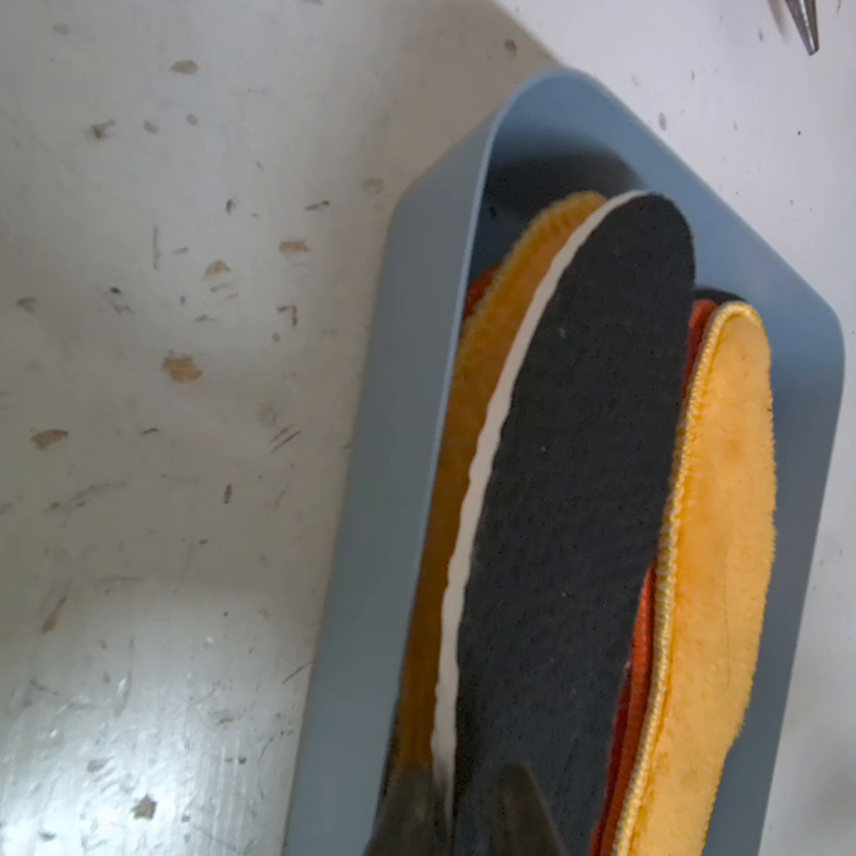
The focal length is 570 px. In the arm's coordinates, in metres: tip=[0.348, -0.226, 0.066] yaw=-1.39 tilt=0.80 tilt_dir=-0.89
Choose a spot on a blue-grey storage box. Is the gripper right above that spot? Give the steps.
Blue-grey storage box: at (454, 233)
Spot straight below the gripper: (461, 789)
Offset right in the picture ≈ 0.007 m
Offset up in the picture ≈ 0.088 m
Picture right, in the arm's axes = (cos(yaw), sin(yaw)) = (cos(-1.39), sin(-1.39)) = (0.180, -0.984)
Picture up, in the arm's axes = (-sin(yaw), cos(yaw)) = (0.984, 0.180)
Move = offset right · picture right + offset up · picture up = 0.007 · (0.180, -0.984) + 0.088 · (0.984, 0.180) = (0.088, 0.009) m
New position = tip + move = (0.348, -0.226) + (0.088, 0.009) = (0.436, -0.217) m
Distance to move = √(0.088² + 0.009²) = 0.088 m
Lined up (within 0.02 m)? 0.088 ≥ 0.02, so no
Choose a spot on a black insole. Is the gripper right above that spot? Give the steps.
Black insole: at (567, 531)
Spot straight below the gripper: (461, 789)
Offset right in the picture ≈ 0.035 m
Offset up in the picture ≈ 0.035 m
Picture right, in the arm's axes = (cos(yaw), sin(yaw)) = (cos(-1.39), sin(-1.39)) = (0.180, -0.984)
Picture up, in the arm's axes = (-sin(yaw), cos(yaw)) = (0.984, 0.180)
Move = offset right · picture right + offset up · picture up = 0.035 · (0.180, -0.984) + 0.035 · (0.984, 0.180) = (0.041, -0.028) m
New position = tip + move = (0.348, -0.226) + (0.041, -0.028) = (0.389, -0.254) m
Distance to move = √(0.041² + (-0.028)²) = 0.050 m
Lined up (within 0.02 m)? 0.050 ≥ 0.02, so no
